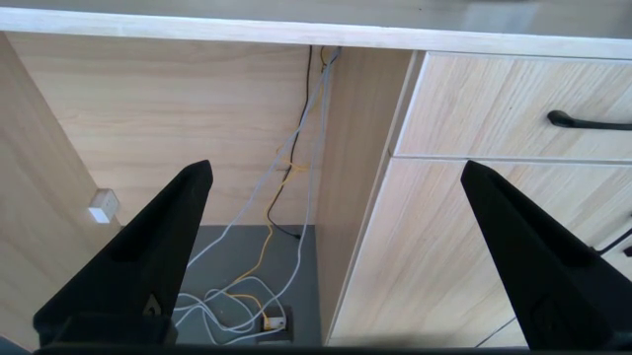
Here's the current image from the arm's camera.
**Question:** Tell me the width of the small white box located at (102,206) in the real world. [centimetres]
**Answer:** 8.7 cm

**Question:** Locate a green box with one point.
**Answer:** Green box not found

